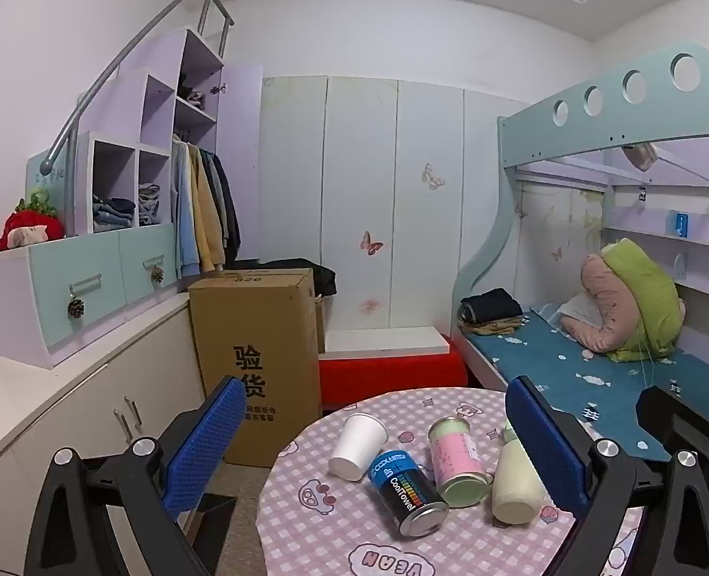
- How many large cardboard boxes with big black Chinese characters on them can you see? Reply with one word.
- One
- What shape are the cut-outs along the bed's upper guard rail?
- Round circles
- Need depth of the black-and-blue metal can @ (408, 495) from the camera. (Unit: feet)
- 1.0 ft
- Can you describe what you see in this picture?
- Your two gripper fingers are in front of a table with a checked cloth holding cups and cans, in a bedroom with a teal bunk bed, lilac shelves and a large cardboard box.
- Which is farther away in this picture, the surface at (538, 68) or the surface at (513, 520)?
- the surface at (538, 68)
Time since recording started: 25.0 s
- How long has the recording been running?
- 25.0 s
- Is the surface at (295, 118) in excess of 10 ft from the lens?
- no
